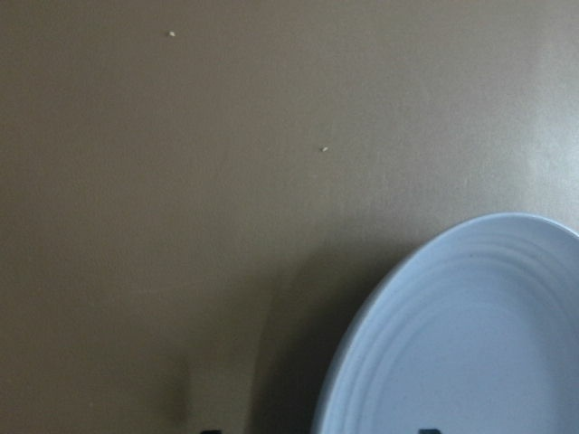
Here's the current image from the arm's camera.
<question>Guess how far pixel <160, 284> is from the lens.</question>
<answer>159 mm</answer>
<question>Tell me which of pixel <447, 244> and pixel <493, 323> sits nearer to the lens.</question>
<answer>pixel <447, 244></answer>
<question>How far is pixel <38, 290> from me, looking through this camera?</question>
<answer>142 mm</answer>
<question>whats closer to the camera pixel <33, 250> or pixel <431, 104></question>
<answer>pixel <33, 250></answer>
<question>In the actual world, pixel <160, 284> is how far from pixel <431, 104>?</question>
<answer>163 mm</answer>
